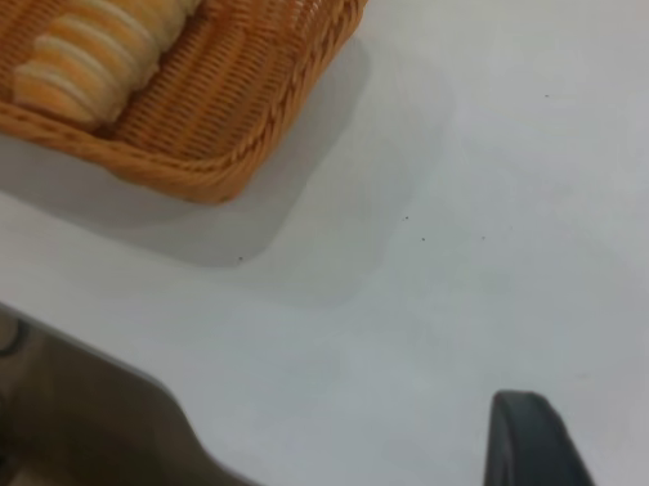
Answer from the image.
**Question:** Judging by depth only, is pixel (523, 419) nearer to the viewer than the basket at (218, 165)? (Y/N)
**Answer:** Y

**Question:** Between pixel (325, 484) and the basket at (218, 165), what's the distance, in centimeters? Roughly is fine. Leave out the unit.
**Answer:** 17

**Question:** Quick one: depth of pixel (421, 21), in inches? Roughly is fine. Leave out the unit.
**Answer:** 21

